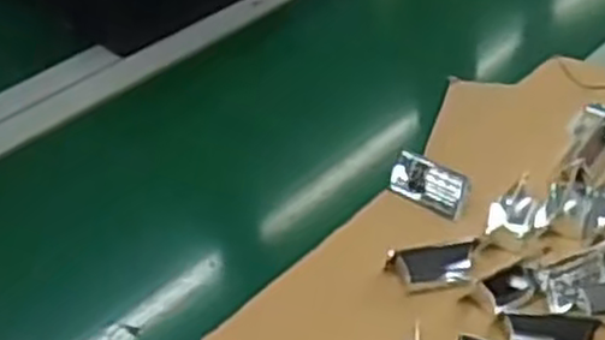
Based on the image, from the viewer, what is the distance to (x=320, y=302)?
2.041 ft

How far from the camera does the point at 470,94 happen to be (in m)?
0.799

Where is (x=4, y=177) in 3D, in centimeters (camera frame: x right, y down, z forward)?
(-28.1, 0.7, 81.4)

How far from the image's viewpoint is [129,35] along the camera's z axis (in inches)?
35.58

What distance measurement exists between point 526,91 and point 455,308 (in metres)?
0.270

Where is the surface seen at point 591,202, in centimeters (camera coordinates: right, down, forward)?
(21.7, 2.4, 68.4)

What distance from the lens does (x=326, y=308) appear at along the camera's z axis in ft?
2.029

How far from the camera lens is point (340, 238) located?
0.650 meters

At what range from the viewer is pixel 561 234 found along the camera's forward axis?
659mm

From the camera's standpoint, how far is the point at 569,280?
2.027ft

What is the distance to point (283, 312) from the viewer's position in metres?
0.616

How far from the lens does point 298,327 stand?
0.608m

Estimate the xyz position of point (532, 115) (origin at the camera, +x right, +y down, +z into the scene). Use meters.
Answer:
(0.198, -0.047, 0.778)
